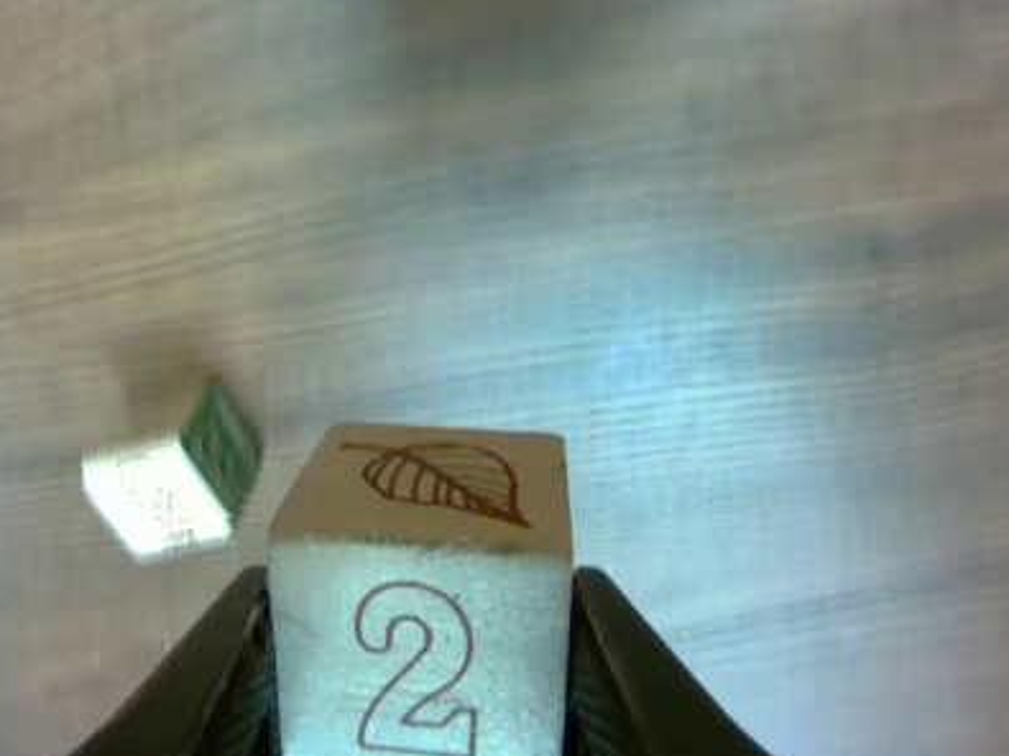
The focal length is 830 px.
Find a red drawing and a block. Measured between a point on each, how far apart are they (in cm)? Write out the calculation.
Red drawing: pixel (445, 476), depth ≈ 8.9 cm
Block: pixel (417, 532), depth ≈ 7.7 cm
Offset in the image plane ≈ 0.4 cm
Depth offset = 8.9 - 7.7 = 1.2 cm
Total distance = √(offset in the image plane² + depth offset²) = √(0.4² + 1.2²) = 1.3 cm
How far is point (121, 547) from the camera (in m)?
0.262
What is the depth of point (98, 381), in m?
0.228
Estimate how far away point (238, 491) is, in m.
0.216
